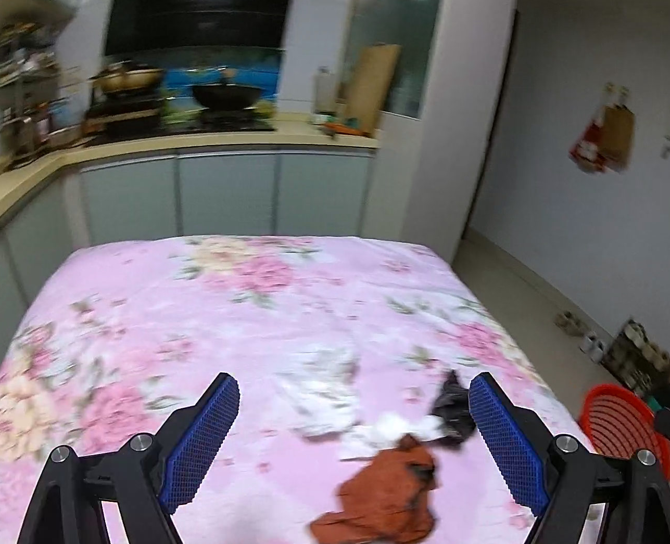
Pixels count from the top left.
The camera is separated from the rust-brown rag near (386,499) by 17 cm.
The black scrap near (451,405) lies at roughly 23 cm from the camera.
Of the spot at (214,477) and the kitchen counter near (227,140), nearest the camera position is the spot at (214,477).
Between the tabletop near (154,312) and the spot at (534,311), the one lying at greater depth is the spot at (534,311).
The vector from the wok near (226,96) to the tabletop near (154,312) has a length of 101 cm.
